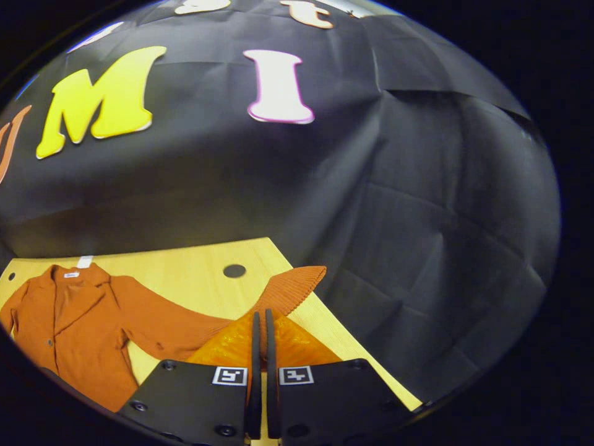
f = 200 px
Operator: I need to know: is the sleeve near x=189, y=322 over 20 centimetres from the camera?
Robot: Yep
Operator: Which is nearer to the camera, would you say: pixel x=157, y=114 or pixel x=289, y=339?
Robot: Pixel x=289, y=339
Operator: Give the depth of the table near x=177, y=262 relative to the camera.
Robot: 42.3 centimetres
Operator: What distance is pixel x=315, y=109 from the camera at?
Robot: 46.4 centimetres
